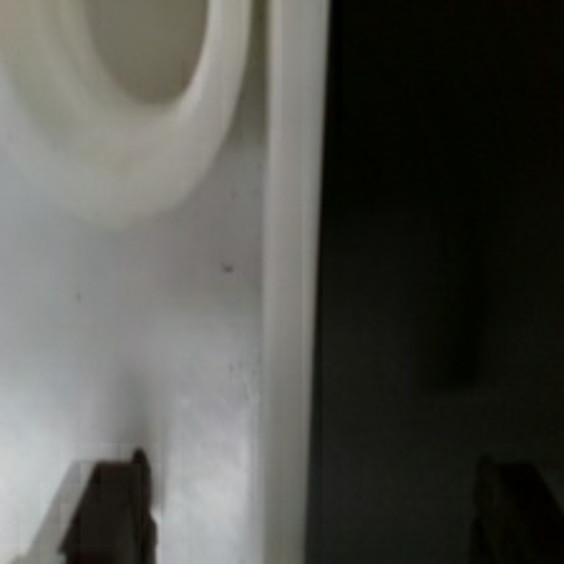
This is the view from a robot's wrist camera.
* **the white tray near [177, 303] camera distance:** 86 mm
* **camera depth of the point at [535, 142]:** 88 mm
* **the point at [542, 84] depth:** 85 mm
